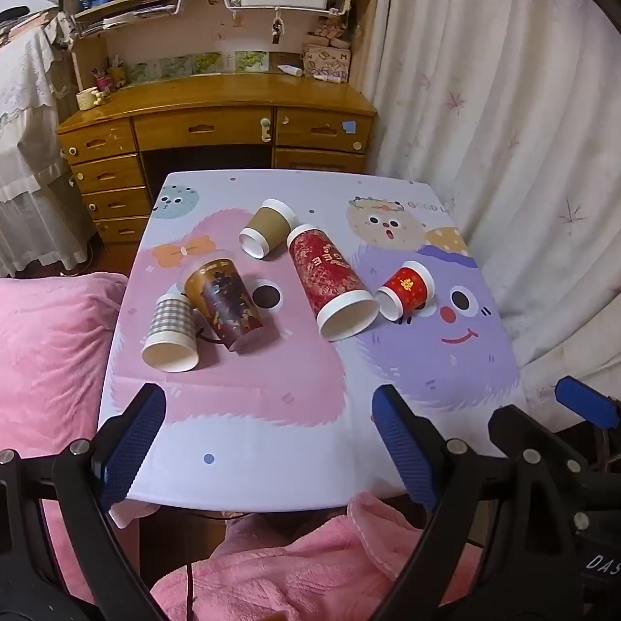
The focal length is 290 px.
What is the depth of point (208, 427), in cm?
34.6
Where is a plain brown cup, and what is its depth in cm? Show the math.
Pixel: (266, 227)
Endpoints: (248, 254), (287, 206)
Apparent size = sqrt((287 - 248)**2 + (254 - 206)**2) = 62 px
Physical size ~ 10.6 cm
Depth = focal length * physical size / apparent size = 290 * 10.6 / 62 = 49.6 cm
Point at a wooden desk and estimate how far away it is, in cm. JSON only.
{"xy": [221, 124], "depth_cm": 87.6}
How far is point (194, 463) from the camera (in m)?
0.319
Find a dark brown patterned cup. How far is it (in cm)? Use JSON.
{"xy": [226, 304], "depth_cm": 36.9}
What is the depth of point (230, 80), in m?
0.985
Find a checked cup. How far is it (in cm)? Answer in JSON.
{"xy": [171, 335], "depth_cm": 34.5}
